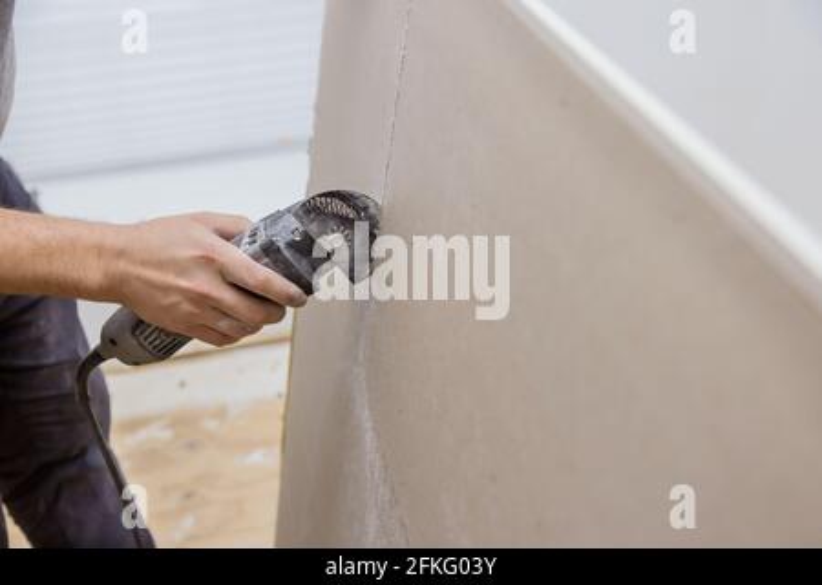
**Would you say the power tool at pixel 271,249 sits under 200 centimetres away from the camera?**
Yes

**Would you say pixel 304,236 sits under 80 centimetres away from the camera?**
No

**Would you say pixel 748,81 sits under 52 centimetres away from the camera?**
No

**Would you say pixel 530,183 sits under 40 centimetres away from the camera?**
No

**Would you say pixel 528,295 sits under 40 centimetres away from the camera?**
No

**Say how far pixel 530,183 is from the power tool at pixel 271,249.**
28.6 centimetres

